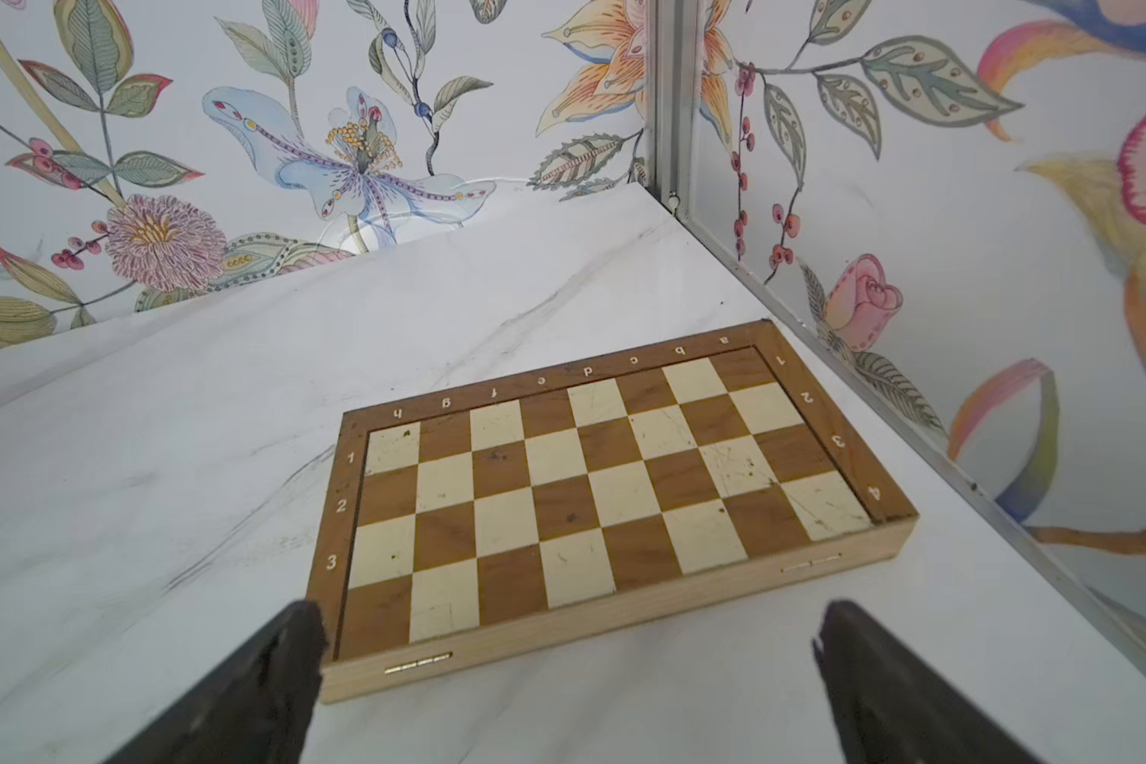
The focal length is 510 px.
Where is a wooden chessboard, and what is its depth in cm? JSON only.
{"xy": [567, 501], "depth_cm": 22.2}
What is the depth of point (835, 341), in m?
0.38
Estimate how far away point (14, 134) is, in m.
0.39
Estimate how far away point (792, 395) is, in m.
0.25
